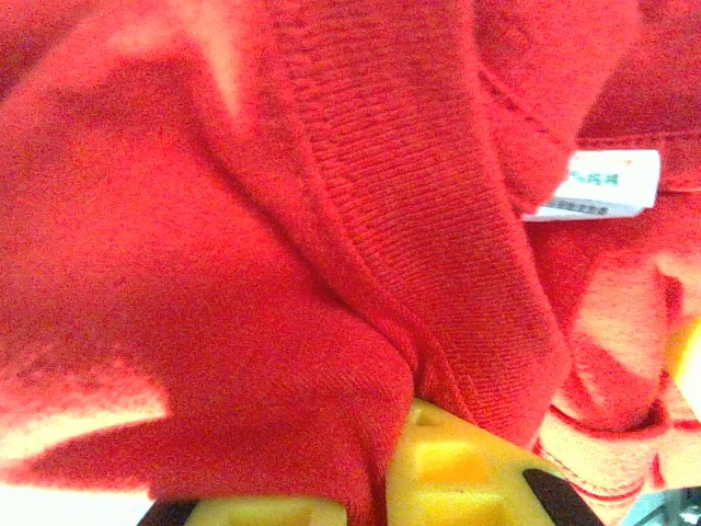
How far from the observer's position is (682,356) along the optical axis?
0.349ft

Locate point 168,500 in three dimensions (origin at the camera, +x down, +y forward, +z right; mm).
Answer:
(31, 56, -25)

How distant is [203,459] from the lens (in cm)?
6.8

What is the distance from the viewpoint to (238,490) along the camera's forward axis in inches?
2.28

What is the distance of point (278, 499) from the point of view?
0.184 ft

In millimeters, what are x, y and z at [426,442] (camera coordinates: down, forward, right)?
(29, 70, 12)

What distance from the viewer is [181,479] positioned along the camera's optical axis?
67 millimetres

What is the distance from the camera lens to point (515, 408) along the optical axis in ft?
0.323

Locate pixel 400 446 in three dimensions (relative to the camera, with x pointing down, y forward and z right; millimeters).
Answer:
(30, 70, 7)

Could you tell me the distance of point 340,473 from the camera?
6.3 cm

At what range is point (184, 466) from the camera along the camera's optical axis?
0.224 ft

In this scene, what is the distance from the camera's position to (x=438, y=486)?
5.8cm
